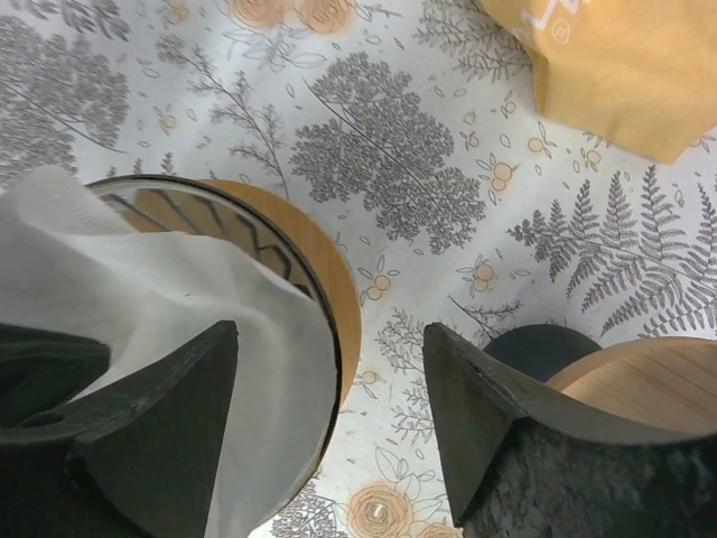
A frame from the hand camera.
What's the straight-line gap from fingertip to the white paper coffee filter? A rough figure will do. 0.08 meters
